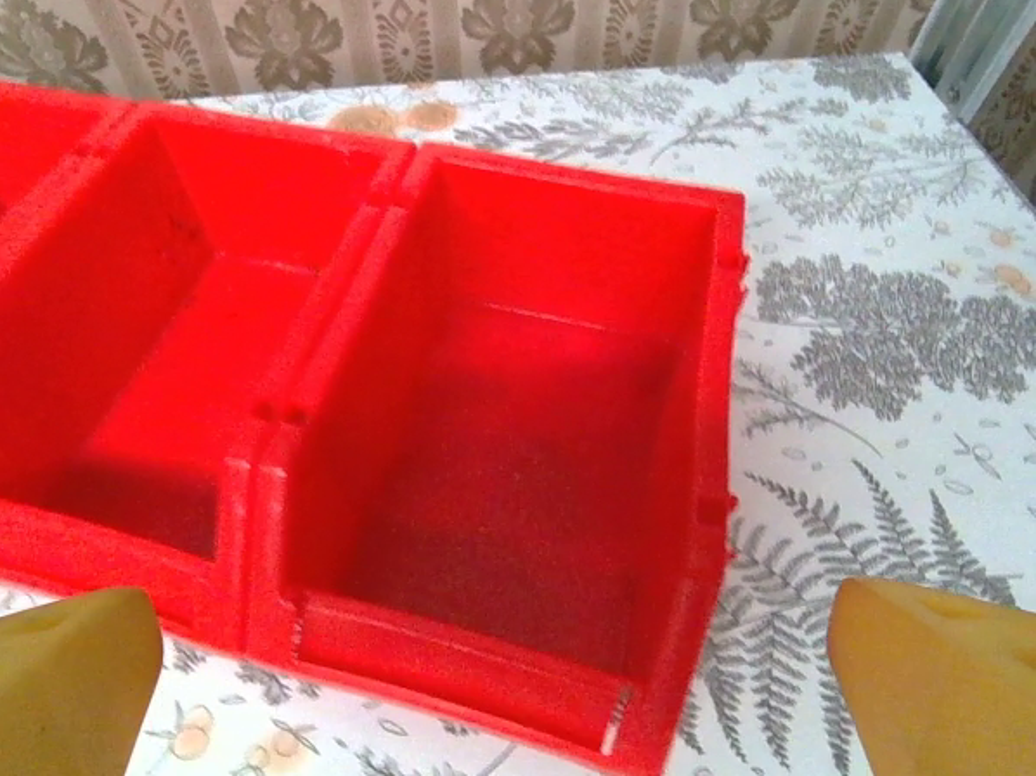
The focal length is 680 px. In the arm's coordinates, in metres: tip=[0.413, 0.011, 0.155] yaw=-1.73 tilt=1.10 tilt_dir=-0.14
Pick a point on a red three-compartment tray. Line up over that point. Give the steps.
Red three-compartment tray: pixel (371, 399)
Going straight down, the gripper lands at: (505, 743)
Error right in the picture ≈ -0.041 m
Error up in the picture ≈ 0.101 m
Picture right, in the arm's axes = (cos(yaw), sin(yaw)) = (cos(-1.73), sin(-1.73)) = (-0.159, -0.987)
Picture up, in the arm's axes = (-sin(yaw), cos(yaw)) = (0.987, -0.159)
Move = error right × picture right + error up × picture up = -0.041 × (-0.159, -0.987) + 0.101 × (0.987, -0.159) = (0.106, 0.024) m
Target = tip + move = (0.413, 0.011) + (0.106, 0.024) = (0.519, 0.035) m
Distance to move = √(0.106² + 0.024²) = 0.109 m
Lined up already (within 0.02 m)? 0.109 ≥ 0.02, so no
